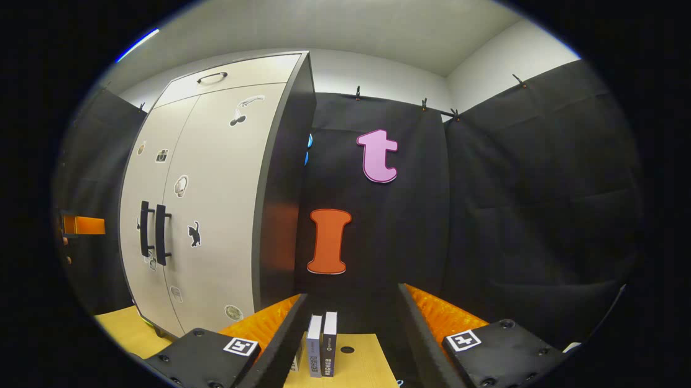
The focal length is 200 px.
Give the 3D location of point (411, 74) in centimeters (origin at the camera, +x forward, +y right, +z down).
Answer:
(145.8, 60.7, -129.0)

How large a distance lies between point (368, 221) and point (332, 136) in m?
0.479

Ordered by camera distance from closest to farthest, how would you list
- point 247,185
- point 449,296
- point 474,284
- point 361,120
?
point 247,185 → point 474,284 → point 449,296 → point 361,120

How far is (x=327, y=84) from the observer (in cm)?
130.7

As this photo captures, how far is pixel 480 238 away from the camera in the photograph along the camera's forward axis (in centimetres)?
65.6

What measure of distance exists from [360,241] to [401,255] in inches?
7.58

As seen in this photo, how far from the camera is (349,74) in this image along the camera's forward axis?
137.3 cm

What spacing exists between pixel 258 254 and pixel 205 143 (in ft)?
1.006

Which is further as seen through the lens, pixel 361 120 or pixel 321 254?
pixel 361 120

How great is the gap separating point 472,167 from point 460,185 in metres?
0.119

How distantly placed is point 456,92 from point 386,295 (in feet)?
6.042

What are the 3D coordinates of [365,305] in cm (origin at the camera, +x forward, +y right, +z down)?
(72.4, 8.7, 54.5)

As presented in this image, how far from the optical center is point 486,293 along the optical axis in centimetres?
53.4

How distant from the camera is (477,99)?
1.096 meters

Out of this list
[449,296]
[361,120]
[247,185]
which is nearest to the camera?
[247,185]

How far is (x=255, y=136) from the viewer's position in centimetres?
37.4

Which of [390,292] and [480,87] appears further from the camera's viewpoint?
[480,87]

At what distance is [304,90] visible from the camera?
551 millimetres

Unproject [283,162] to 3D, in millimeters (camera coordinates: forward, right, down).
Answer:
(459, -150, -87)

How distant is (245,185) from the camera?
0.352 meters

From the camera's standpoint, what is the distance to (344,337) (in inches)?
26.29

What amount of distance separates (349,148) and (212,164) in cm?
64.9

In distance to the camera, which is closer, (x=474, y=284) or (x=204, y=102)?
(x=204, y=102)
